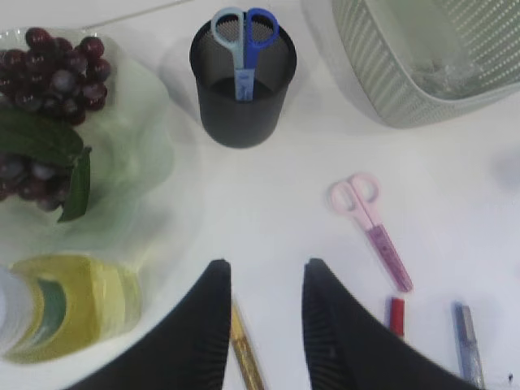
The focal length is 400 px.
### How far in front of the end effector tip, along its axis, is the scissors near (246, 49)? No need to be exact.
21 centimetres

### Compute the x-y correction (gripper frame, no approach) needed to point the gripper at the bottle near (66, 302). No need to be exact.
left 10 centimetres; down 6 centimetres

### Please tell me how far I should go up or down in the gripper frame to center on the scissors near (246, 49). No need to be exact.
up 6 centimetres

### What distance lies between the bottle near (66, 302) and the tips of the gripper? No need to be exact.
14 centimetres

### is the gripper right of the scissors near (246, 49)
yes

